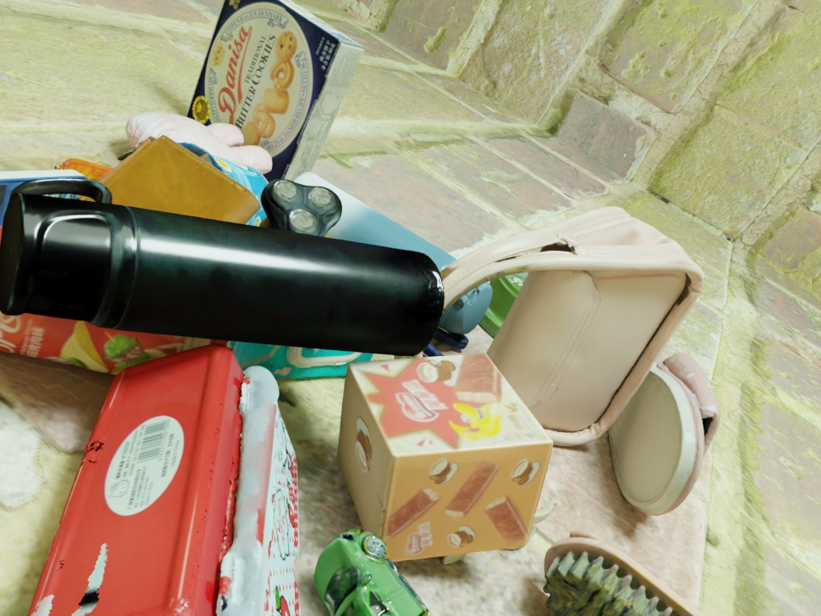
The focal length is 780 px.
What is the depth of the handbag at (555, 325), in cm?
61.7
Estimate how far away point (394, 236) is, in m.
0.715
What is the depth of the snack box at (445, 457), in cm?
46.4
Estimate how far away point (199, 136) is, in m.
0.762
